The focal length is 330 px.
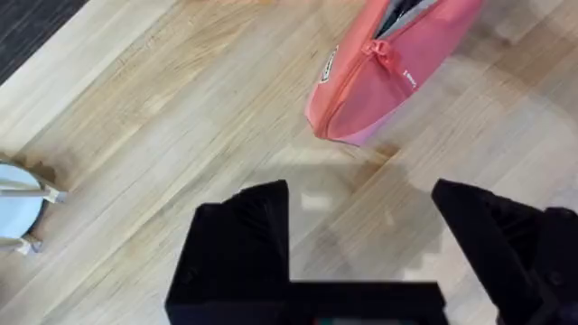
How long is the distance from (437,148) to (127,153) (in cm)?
35.7

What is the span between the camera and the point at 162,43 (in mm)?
406

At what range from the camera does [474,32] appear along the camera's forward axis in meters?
0.362

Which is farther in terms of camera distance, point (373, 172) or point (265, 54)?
point (265, 54)

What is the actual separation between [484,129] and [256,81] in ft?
0.842

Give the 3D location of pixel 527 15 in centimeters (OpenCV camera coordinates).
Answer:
(26.2, -16.3, 35.6)

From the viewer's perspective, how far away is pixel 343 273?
1.160 feet

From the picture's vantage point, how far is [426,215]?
349mm

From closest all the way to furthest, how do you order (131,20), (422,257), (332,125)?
1. (332,125)
2. (422,257)
3. (131,20)

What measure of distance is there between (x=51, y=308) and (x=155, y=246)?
0.148 meters

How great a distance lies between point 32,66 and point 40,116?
6.9 centimetres

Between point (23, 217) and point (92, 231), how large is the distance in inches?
2.95

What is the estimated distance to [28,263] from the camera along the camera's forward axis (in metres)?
0.399

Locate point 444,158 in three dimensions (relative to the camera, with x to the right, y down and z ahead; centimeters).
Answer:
(17.0, -0.8, 35.3)

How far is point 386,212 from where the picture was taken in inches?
13.95

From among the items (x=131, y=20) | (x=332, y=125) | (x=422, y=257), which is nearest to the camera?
(x=332, y=125)

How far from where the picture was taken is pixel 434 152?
0.355 m

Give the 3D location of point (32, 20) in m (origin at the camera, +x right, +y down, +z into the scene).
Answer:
(-1.108, -0.635, 1.433)

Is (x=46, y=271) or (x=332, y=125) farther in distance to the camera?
(x=46, y=271)

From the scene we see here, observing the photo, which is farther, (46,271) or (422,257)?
(46,271)

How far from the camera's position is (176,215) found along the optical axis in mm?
382

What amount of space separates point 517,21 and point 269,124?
29.2 cm

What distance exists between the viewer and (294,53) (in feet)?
1.261
